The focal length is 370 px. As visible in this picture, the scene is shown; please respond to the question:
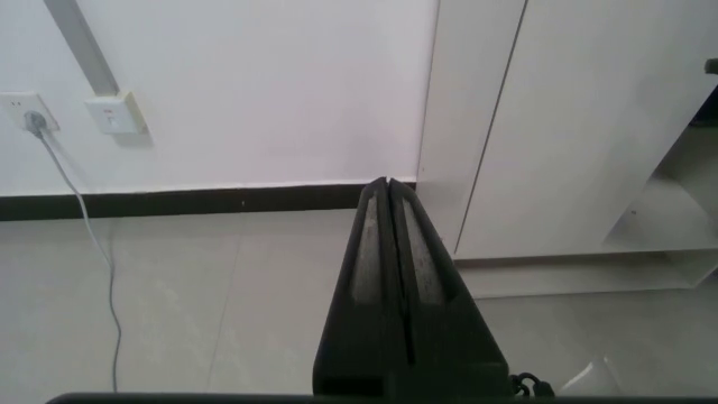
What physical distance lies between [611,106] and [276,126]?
0.46 m

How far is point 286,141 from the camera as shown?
0.63 meters

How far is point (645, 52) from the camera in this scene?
1.041ft

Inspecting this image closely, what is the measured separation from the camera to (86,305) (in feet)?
1.95

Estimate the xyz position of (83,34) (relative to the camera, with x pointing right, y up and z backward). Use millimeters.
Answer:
(-365, 231, -483)

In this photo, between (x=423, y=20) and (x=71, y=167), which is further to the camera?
(x=71, y=167)

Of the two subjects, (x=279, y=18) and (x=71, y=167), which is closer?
(x=279, y=18)

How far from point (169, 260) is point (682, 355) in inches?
33.93

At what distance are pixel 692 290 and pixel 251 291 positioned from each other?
2.550 feet

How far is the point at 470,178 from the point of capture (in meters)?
0.41

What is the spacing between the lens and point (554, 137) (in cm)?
37.2

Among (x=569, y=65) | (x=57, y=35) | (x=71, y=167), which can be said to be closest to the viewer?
(x=569, y=65)

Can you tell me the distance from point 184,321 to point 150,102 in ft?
1.14

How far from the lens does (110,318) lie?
579mm

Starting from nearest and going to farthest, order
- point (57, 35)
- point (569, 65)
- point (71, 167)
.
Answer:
1. point (569, 65)
2. point (57, 35)
3. point (71, 167)

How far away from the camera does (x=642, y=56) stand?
32.0 cm

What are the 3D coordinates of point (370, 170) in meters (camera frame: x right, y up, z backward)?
(0.028, 0.067, -0.678)

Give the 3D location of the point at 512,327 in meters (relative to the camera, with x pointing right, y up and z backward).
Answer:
(0.251, -0.194, -0.577)

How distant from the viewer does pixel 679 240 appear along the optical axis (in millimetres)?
539

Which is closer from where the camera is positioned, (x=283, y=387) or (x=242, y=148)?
(x=283, y=387)

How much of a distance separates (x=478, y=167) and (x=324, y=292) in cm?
34.1

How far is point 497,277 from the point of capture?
24.28 inches

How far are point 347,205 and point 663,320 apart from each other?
57.9 cm
